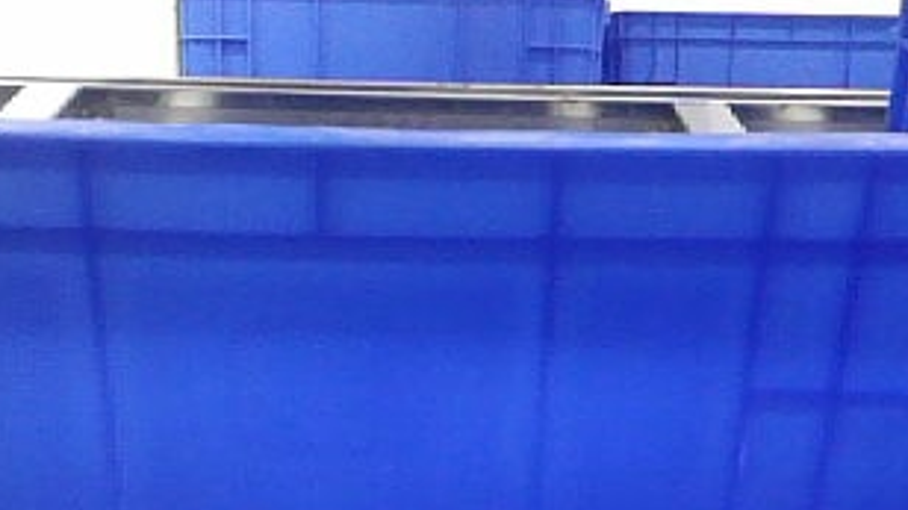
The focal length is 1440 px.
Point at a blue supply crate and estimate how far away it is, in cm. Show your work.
Position in the image: (263, 16)
Edges: (179, 12), (604, 23)
Apparent span = √((604 − 179)² + (23 − 12)²) = 425 px
Real span ≈ 36.1 cm
Depth = focal length × real span ÷ apparent span = 1440 × 36.1 ÷ 425 = 122.3 cm
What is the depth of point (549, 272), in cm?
42.6
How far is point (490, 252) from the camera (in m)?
0.423
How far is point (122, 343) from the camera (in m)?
0.436
